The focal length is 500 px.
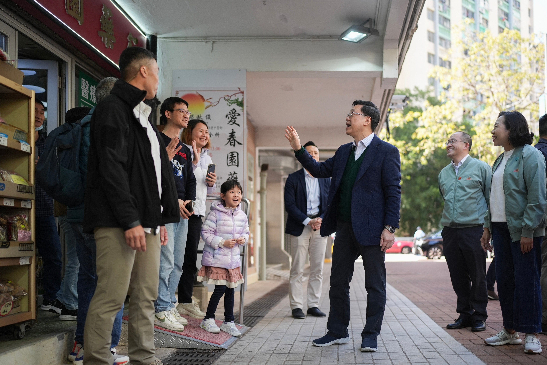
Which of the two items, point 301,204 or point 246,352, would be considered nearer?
point 246,352

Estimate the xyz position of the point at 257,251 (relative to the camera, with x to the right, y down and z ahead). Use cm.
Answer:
(-45, 192, 1392)

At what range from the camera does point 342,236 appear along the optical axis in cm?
445

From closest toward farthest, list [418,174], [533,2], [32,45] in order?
[32,45] < [533,2] < [418,174]

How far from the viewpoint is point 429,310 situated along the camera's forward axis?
22.5ft

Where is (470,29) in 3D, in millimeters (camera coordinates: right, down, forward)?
(9940, -7722, 25375)

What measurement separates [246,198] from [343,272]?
57.5 inches

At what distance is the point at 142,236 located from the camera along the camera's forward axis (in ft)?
9.37

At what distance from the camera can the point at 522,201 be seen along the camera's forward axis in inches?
169

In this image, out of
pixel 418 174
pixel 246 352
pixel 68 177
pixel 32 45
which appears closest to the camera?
pixel 68 177

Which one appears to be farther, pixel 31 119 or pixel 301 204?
pixel 301 204

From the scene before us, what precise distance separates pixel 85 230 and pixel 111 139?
546 millimetres

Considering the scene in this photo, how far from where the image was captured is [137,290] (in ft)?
10.1

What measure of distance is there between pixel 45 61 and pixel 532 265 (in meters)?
5.45

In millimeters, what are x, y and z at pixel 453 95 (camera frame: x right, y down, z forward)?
(8329, -4007, 23297)

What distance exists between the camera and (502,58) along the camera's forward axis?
22.2 metres

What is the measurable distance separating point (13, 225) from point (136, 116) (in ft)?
4.33

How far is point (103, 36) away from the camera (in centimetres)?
615

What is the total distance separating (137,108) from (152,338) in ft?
4.72

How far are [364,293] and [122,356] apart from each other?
6271 millimetres

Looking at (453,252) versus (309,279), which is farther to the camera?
(309,279)

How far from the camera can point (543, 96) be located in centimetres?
958

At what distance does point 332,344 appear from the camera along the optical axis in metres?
4.43
